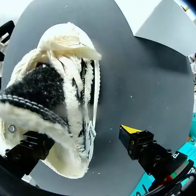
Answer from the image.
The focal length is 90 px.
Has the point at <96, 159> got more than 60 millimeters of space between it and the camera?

Yes.

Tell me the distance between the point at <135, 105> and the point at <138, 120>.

32 millimeters.

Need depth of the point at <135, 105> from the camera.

152 millimeters.

